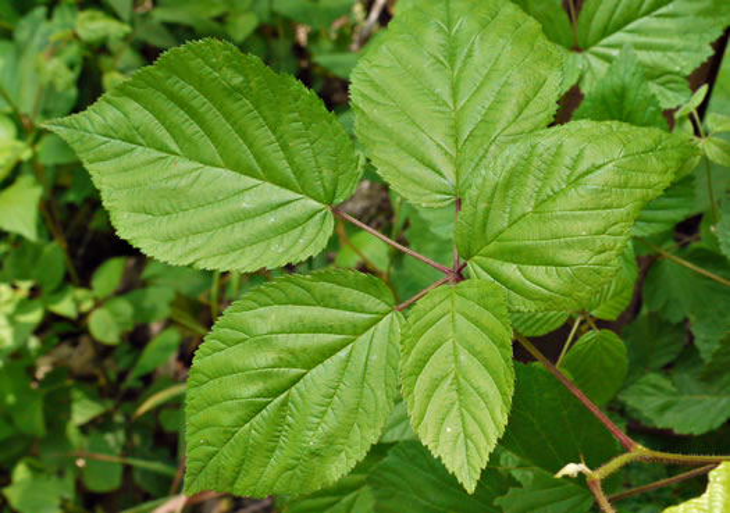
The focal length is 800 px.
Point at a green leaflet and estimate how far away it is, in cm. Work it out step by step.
Location: (216, 160)
Opposite edges: (49, 124), (349, 193)
Size in the image = sqrt((349 - 49)^2 + (193 - 124)^2) = 308 px
Physical size ≈ 10.0 cm
Distance from the camera = focal length * physical size / size in the image = 800 * 10.0 / 308 = 26.0 cm
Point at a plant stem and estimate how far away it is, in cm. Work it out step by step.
Location: (390, 241)
Opposite edges: (330, 209), (451, 273)
Size in the image = sqrt((451 - 330)^2 + (273 - 209)^2) = 137 px
Physical size ≈ 4.6 cm
Distance from the camera = focal length * physical size / size in the image = 800 * 4.6 / 137 = 26.9 cm
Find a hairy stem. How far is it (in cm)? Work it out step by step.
Location: (577, 394)
Opposite edges: (515, 331), (634, 448)
Size in the image = sqrt((634 - 515)^2 + (448 - 331)^2) = 167 px
Physical size ≈ 5.4 cm
Distance from the camera = focal length * physical size / size in the image = 800 * 5.4 / 167 = 25.9 cm
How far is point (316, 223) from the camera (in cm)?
26.7
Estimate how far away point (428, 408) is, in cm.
23.6
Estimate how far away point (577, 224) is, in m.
0.235
